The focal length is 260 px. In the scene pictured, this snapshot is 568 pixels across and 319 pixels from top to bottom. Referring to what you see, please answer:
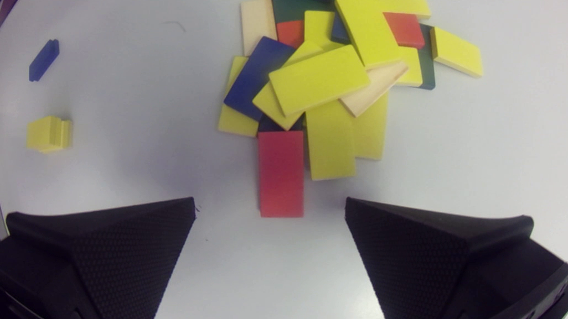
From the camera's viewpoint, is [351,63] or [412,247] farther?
[351,63]

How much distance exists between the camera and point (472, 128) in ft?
0.401

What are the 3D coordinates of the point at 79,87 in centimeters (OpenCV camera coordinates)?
(-15.9, -5.3, 14.4)

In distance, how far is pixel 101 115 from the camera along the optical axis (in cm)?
14.0

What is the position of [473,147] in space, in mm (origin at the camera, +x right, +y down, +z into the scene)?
(114, -4, 122)

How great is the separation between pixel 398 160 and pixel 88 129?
0.662 ft

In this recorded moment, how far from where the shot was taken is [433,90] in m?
0.125

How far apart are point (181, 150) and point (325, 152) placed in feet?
0.256

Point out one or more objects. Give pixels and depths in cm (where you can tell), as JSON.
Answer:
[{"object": "red brick", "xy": [281, 173], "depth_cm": 12.0}, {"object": "table", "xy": [509, 173]}]

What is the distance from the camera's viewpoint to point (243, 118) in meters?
0.126

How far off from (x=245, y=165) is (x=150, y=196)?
6.1 centimetres

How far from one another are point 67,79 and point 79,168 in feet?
0.264

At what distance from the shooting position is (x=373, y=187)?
0.126 m

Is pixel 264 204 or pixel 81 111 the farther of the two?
pixel 81 111

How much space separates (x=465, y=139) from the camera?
0.401 ft

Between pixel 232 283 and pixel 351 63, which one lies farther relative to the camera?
pixel 232 283

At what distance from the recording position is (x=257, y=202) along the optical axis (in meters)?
0.129

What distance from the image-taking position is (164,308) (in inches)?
5.11
